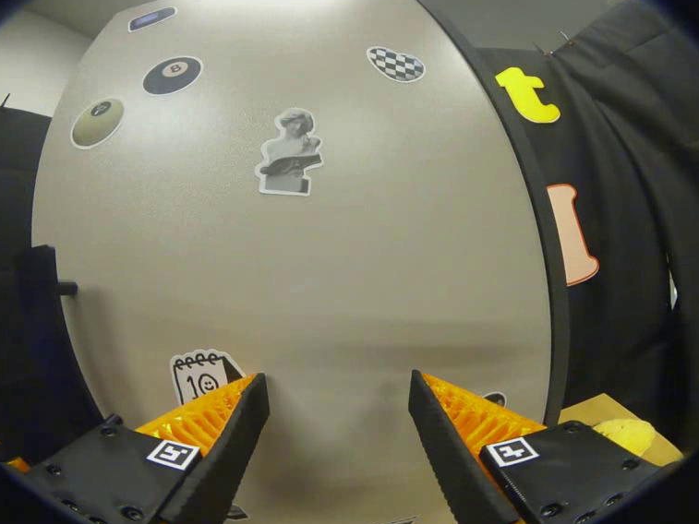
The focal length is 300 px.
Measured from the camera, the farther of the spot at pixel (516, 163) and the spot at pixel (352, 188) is the spot at pixel (516, 163).
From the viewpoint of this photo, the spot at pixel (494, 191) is 179 mm away.
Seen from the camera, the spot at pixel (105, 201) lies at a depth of 117 mm.
